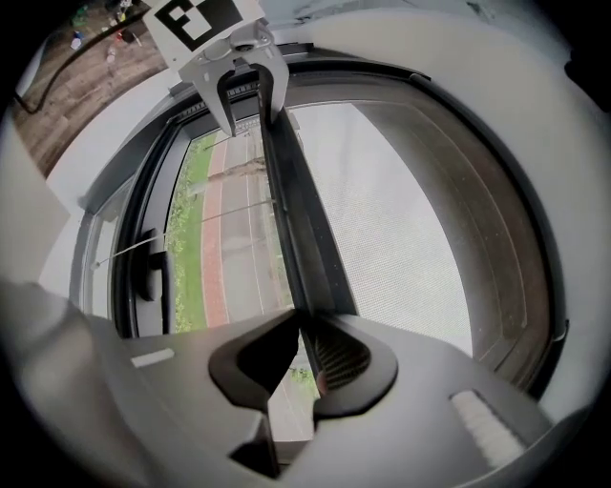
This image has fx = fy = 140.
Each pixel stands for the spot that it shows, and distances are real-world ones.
[request] need distance point (267, 125) to point (368, 334)
[reply] In the real scene, point (267, 125) and point (368, 334) are separated by 23.2 centimetres, point to point.
[request] Is point (329, 274) nearer the camera than point (375, 342), or is it the reverse?
[reply] Of point (329, 274) and point (375, 342), the shallower in depth is point (375, 342).
[request] If you measured straight from point (329, 274) to the dark screen bar at (297, 237) with a ruler, what would you get?
[reply] Measured point to point, point (329, 274) and the dark screen bar at (297, 237) are 4.0 centimetres apart.
[request] I wonder if point (267, 125) is further away from the camera than point (314, 348). (yes/no)
[reply] yes
